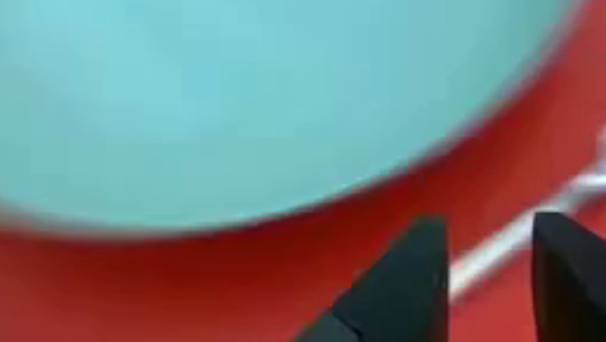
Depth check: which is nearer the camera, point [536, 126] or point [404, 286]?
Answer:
Comparing point [536, 126] with point [404, 286], the nearer to the camera is point [404, 286].
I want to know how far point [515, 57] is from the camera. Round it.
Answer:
Point [515, 57] sits 8 in from the camera.
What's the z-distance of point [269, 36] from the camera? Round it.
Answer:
The distance from the camera to point [269, 36] comes out to 10 in.
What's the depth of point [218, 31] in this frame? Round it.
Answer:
From the lens, point [218, 31] is about 10 in away.
